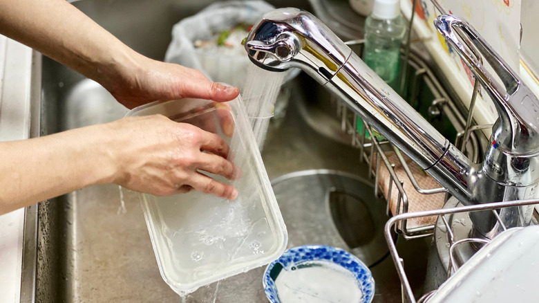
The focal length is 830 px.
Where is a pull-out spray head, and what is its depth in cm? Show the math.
Pixel: (296, 44)
Edge pixels: (250, 33), (348, 55)
Span in pixels = √((348 - 250)² + (55 - 33)²) = 100 px
True span ≈ 9.5 cm
Depth = focal length × true span / span in pixels = 830 × 9.5 / 100 = 78.8 cm
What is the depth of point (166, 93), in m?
0.98
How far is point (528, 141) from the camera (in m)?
0.76
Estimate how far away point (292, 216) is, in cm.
113.9
